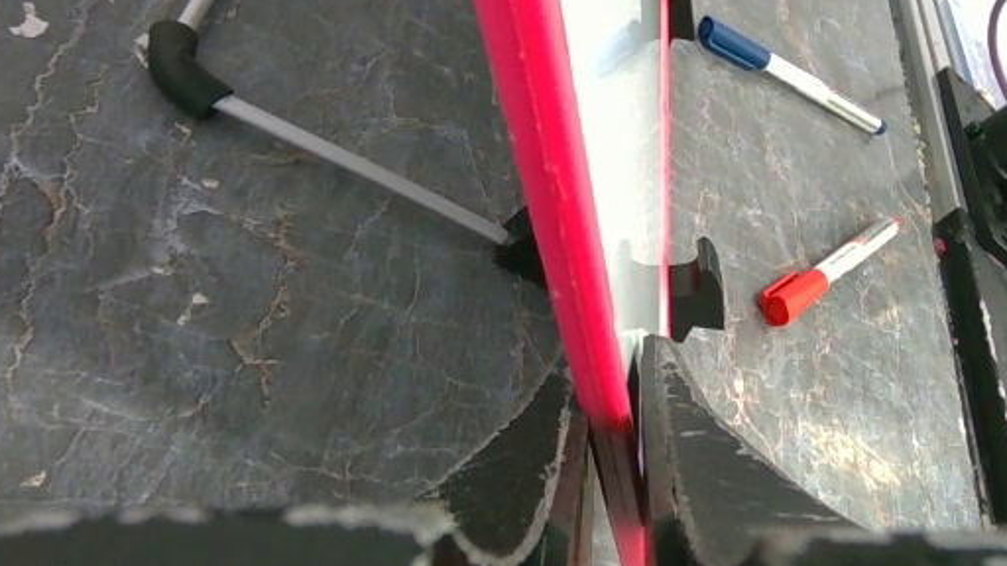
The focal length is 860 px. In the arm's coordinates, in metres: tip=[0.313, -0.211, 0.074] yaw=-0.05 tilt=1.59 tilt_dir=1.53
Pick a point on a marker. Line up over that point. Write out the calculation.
Marker: at (724, 42)
Going straight down, the gripper lands at: (440, 500)
Error right in the image: about 0.108 m
Error up in the image: about 0.259 m
Image right, in the arm's axes = (cos(yaw), sin(yaw)) = (cos(-0.05), sin(-0.05)) = (0.999, -0.050)
Image up, in the arm's axes = (-sin(yaw), cos(yaw)) = (0.050, 0.999)
Move = error right * image right + error up * image up = 0.108 * (0.999, -0.050) + 0.259 * (0.050, 0.999) = (0.121, 0.253) m
New position = tip + move = (0.313, -0.211) + (0.121, 0.253) = (0.434, 0.042) m
Length of the move = sqrt(0.121^2 + 0.253^2) = 0.280 m
Lined up before the move (within 0.02 m)? 0.280 >= 0.02, so no
